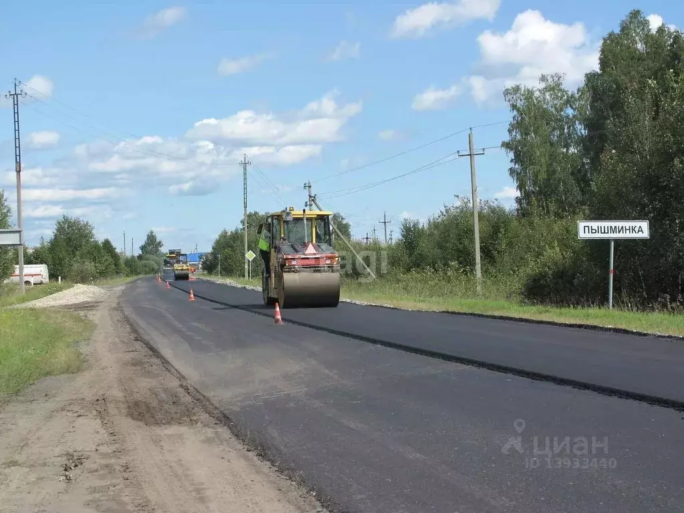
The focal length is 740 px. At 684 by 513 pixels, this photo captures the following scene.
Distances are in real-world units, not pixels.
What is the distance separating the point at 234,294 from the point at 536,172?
88.3 ft

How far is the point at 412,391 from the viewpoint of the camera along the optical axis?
921 centimetres

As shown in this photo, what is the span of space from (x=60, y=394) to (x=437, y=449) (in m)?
6.30

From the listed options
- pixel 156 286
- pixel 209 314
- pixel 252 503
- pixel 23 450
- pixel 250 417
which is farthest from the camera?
pixel 156 286

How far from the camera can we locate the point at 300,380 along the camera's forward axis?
10602mm

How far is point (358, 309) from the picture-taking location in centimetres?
2403

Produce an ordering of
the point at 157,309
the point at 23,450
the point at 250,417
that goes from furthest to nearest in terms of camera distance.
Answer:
1. the point at 157,309
2. the point at 250,417
3. the point at 23,450

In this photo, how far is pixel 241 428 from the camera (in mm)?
7820

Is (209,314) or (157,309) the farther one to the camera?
(157,309)

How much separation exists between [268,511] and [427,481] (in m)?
1.24

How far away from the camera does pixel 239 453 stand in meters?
6.83

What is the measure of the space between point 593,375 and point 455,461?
14.1ft

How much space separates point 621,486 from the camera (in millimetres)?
5207

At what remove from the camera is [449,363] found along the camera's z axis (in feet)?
37.3

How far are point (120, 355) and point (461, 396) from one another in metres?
8.81

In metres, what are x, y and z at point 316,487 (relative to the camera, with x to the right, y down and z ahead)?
(-0.19, 1.75, 5.59)

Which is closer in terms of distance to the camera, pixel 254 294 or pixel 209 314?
pixel 209 314

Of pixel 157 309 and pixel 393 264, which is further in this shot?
pixel 393 264

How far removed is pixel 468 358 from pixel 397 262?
1483 inches

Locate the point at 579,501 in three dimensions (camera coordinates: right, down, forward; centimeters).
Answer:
(159, 164, 495)

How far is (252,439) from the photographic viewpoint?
7.31 metres

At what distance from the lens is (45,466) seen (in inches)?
255

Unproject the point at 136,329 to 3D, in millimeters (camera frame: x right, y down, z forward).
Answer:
(-5844, 2081, 21078)
